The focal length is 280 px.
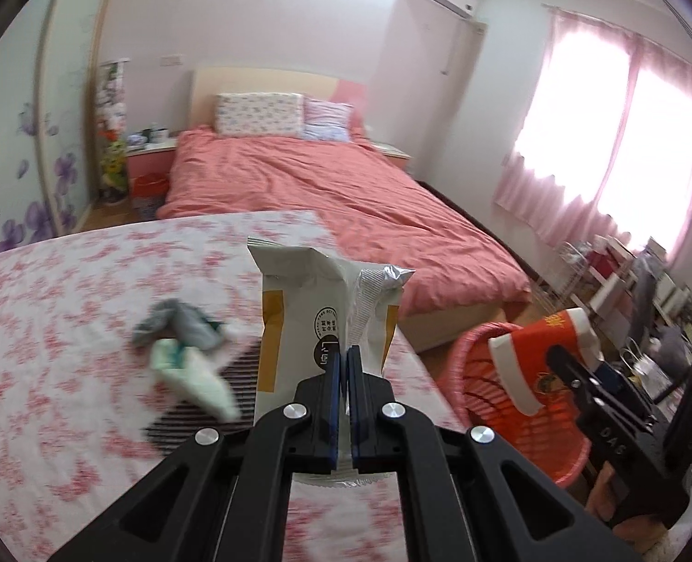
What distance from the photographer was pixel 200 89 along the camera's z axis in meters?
1.571

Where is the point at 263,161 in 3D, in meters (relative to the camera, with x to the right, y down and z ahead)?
(-0.473, -0.689, 1.486)

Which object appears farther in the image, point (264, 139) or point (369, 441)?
point (264, 139)

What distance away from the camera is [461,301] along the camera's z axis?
36.72 inches

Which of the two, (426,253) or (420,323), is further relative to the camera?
(426,253)

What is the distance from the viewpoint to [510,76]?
191.4cm

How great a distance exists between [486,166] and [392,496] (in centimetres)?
299.0

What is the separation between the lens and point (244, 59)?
1627mm

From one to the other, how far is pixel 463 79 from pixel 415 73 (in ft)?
2.096

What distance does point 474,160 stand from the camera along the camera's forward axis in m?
2.588

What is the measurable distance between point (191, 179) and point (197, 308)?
1.160 meters

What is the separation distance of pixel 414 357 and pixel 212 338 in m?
0.216

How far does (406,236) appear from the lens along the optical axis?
1090mm

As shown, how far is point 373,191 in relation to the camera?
1.435 metres

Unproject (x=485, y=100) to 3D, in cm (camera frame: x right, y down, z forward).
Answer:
(144.9, -188.7, 227.3)

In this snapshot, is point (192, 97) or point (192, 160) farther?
point (192, 97)

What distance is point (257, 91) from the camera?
178.4 cm

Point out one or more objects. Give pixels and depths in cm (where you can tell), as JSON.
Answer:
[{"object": "cup", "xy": [536, 353], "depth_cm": 17.4}, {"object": "coral duvet", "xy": [347, 192], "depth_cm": 135.2}, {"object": "floral-covered table", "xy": [70, 307]}]
